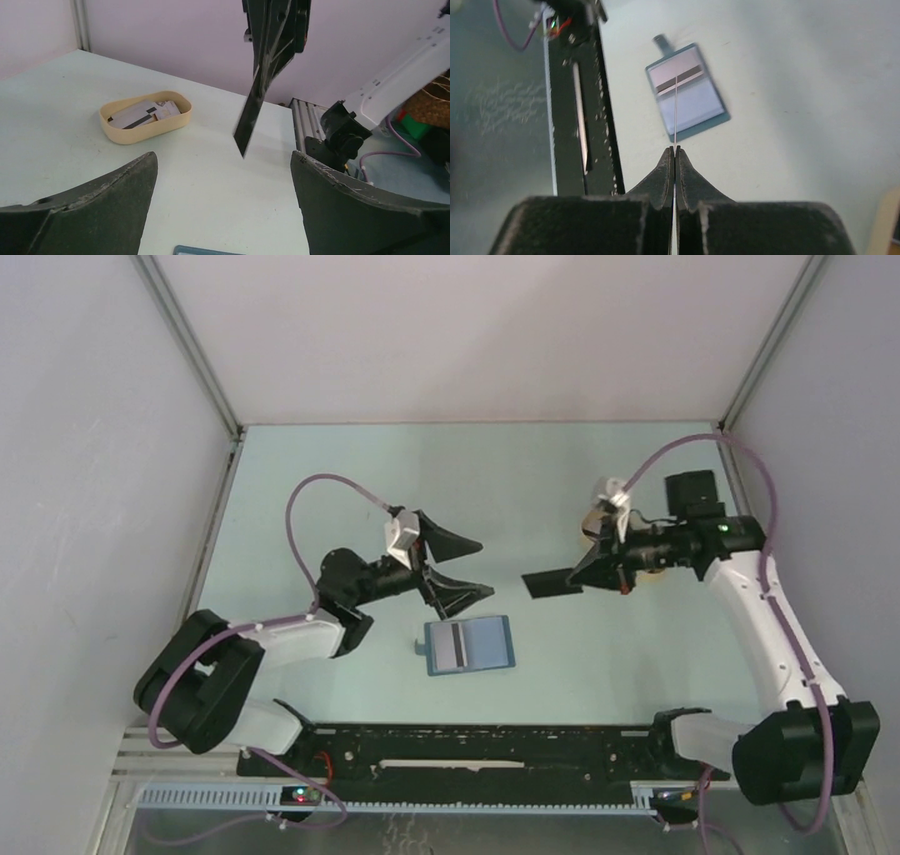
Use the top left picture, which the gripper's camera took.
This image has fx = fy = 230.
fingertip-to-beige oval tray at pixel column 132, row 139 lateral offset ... left 17.9 cm
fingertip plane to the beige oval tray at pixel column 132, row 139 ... 18.4 cm
